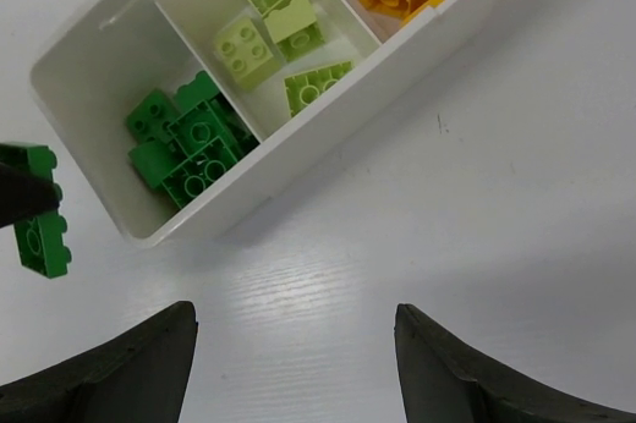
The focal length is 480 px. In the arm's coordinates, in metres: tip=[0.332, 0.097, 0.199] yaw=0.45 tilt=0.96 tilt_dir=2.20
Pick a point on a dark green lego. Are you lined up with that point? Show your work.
Dark green lego: at (44, 253)
Spot straight below the gripper: (372, 299)
Error right in the picture ~ -0.142 m
Error up in the picture ~ 0.023 m
Picture right, in the arm's axes = (cos(yaw), sin(yaw)) = (cos(0.45), sin(0.45)) = (0.900, 0.435)
Picture up, in the arm's axes = (-sin(yaw), cos(yaw)) = (-0.435, 0.900)
Move = error right * picture right + error up * picture up = -0.142 * (0.900, 0.435) + 0.023 * (-0.435, 0.900) = (-0.138, -0.041) m
Goal = tip + move = (0.332, 0.097) + (-0.138, -0.041) = (0.194, 0.056) m
Distance to move = sqrt((-0.138)**2 + (-0.041)**2) = 0.144 m
Lined up (within 0.02 m)? 0.144 >= 0.02, so no
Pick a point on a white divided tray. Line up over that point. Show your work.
White divided tray: at (147, 36)
Spot straight below the gripper: (372, 299)
Error right in the picture ~ -0.140 m
Error up in the picture ~ 0.173 m
Picture right, in the arm's axes = (cos(yaw), sin(yaw)) = (cos(0.45), sin(0.45)) = (0.900, 0.435)
Picture up, in the arm's axes = (-sin(yaw), cos(yaw)) = (-0.435, 0.900)
Move = error right * picture right + error up * picture up = -0.140 * (0.900, 0.435) + 0.173 * (-0.435, 0.900) = (-0.201, 0.095) m
Goal = tip + move = (0.332, 0.097) + (-0.201, 0.095) = (0.131, 0.192) m
Distance to move = sqrt((-0.201)**2 + 0.095**2) = 0.222 m
Lined up before the move (within 0.02 m)? 0.222 >= 0.02, so no
